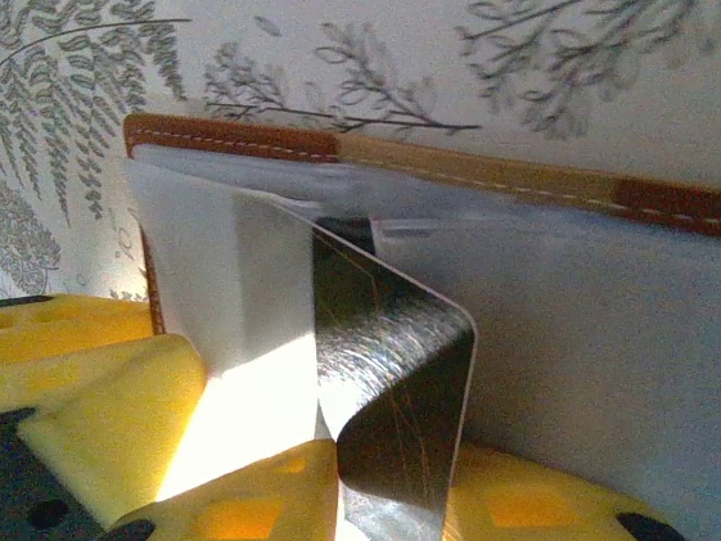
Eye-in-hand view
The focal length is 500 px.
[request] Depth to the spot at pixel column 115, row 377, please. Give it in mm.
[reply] 100 mm, roughly.
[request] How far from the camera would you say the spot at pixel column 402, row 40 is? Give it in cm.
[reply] Somewhere near 7 cm.
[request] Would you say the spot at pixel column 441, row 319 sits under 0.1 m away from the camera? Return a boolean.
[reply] True
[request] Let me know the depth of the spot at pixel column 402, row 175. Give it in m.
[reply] Looks like 0.08 m.
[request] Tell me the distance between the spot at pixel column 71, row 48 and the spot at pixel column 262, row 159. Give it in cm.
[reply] Just about 7 cm.
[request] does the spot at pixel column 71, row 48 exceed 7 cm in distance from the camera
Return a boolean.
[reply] True
